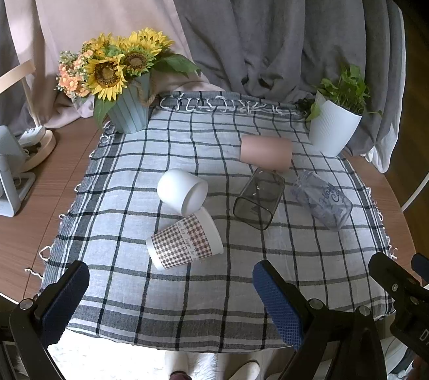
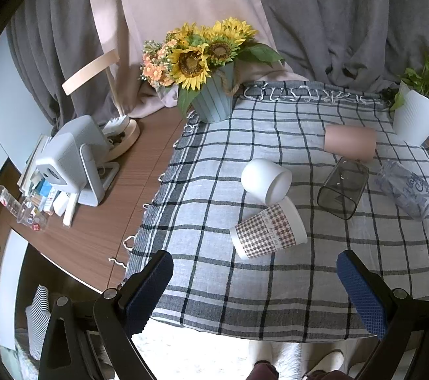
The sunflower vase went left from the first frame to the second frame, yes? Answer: No.
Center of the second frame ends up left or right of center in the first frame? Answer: Left.
